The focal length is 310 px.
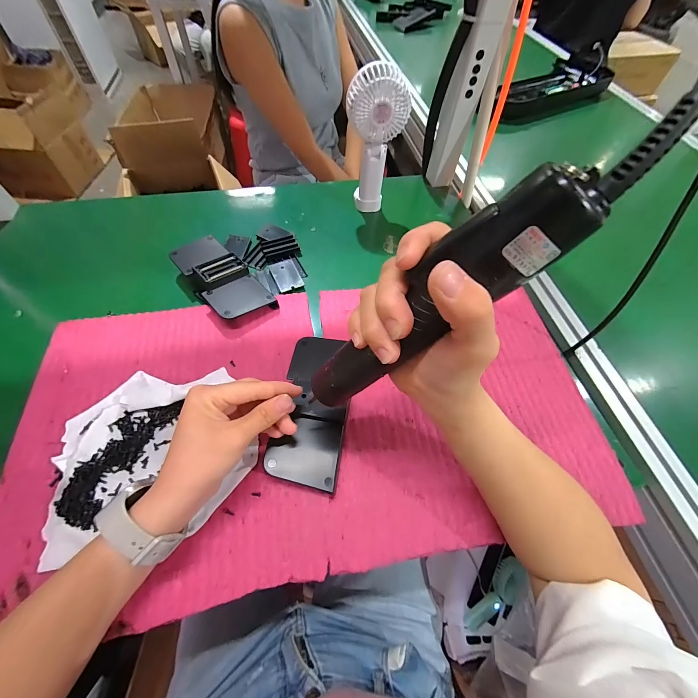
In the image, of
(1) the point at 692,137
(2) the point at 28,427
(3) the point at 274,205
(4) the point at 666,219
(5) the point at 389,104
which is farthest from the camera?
(4) the point at 666,219

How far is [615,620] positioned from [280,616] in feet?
1.276

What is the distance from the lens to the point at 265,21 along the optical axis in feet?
1.985

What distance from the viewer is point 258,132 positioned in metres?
0.791

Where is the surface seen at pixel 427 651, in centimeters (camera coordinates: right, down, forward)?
(10.2, 39.4, 40.7)

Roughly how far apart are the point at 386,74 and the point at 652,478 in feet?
1.859

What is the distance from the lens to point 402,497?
12.04 inches

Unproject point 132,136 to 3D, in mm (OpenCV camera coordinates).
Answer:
(-664, -651, 956)

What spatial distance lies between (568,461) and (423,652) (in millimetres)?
312

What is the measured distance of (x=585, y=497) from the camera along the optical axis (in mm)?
252

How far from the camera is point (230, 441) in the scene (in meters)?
0.241

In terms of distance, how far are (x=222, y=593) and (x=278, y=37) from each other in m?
0.913

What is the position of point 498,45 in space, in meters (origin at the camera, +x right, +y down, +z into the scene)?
(0.209, -0.426, 0.438)

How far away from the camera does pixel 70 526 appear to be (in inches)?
11.04

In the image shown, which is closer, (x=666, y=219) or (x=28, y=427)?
(x=28, y=427)

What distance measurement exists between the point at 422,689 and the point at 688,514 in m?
0.338

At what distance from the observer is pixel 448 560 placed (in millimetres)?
827

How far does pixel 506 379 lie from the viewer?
0.383 meters

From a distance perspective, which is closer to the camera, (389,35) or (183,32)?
(389,35)

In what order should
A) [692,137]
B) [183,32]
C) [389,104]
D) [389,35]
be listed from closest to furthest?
[389,104]
[692,137]
[389,35]
[183,32]

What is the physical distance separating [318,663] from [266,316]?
0.401m

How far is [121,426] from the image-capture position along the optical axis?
0.325 meters

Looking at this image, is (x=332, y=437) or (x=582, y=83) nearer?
(x=332, y=437)
